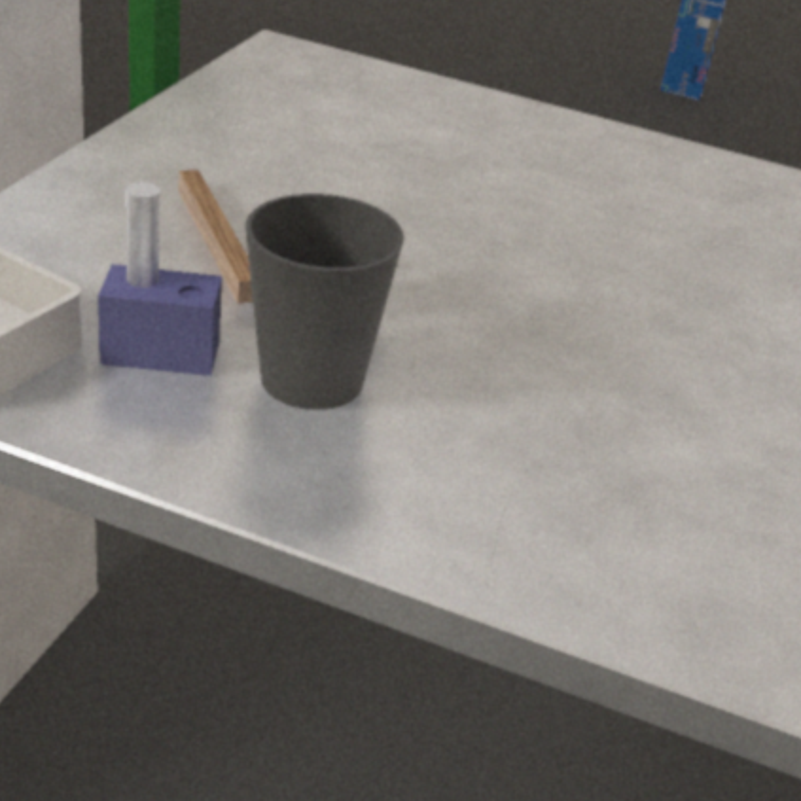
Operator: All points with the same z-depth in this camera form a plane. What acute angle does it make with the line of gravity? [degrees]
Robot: 36
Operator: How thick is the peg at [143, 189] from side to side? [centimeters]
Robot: 1.9
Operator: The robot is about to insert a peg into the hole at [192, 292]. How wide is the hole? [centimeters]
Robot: 1.6
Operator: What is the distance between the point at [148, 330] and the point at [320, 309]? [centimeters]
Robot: 11.9
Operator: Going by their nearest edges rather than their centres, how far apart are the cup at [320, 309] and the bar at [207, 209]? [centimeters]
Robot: 5.9
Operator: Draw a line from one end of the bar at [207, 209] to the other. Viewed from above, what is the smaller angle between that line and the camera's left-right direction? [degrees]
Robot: 68
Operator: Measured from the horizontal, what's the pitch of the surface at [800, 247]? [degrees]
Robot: 0
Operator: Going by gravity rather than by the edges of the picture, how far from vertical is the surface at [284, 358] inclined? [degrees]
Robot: 8
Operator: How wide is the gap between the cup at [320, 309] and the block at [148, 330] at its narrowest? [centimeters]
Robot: 2.3
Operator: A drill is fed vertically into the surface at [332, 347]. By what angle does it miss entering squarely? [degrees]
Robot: 82
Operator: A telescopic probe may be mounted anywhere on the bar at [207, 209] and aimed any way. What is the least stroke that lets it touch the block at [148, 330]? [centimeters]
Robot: 4.8
